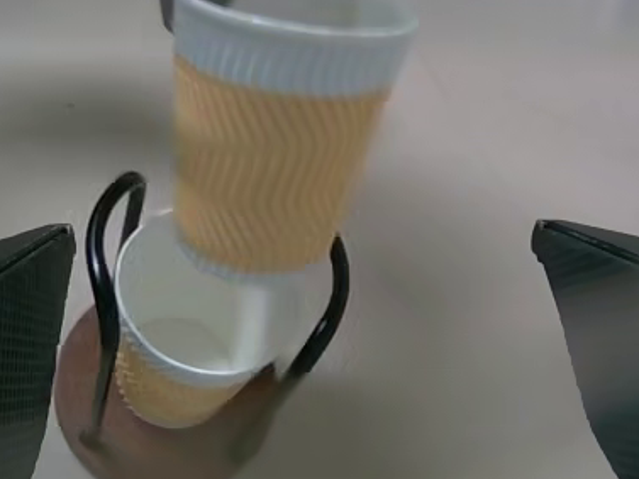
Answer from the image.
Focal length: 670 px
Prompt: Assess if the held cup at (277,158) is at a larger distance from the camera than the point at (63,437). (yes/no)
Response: No

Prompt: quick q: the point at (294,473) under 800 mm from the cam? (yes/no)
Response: Yes

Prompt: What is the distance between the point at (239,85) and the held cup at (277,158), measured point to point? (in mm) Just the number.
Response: 23

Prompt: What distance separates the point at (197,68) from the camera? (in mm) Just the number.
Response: 163

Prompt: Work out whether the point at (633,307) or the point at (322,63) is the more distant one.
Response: point at (322,63)

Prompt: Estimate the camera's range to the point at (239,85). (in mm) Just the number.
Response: 161

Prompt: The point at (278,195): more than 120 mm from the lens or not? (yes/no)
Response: Yes

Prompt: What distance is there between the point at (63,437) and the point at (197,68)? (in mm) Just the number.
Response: 198

